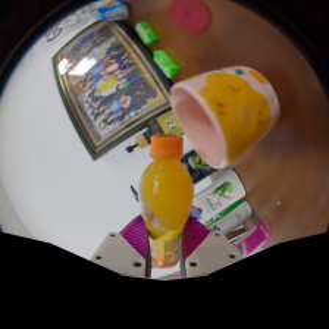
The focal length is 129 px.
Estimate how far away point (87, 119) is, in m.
0.371
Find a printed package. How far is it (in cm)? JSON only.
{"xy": [224, 194], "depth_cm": 27.3}
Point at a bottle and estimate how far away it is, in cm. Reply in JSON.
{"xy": [165, 199], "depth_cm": 8.8}
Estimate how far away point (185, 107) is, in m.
0.141
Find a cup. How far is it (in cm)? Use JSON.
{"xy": [228, 115], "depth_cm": 7.5}
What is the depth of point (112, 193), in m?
0.507
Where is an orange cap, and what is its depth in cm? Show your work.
Position in the image: (167, 145)
Edge pixels: (166, 135), (166, 158)
Apparent span = 158 − 135 = 23 px
Physical span ≈ 1.5 cm
Depth = focal length × physical span / apparent span = 129 × 1.5 / 23 = 8.4 cm
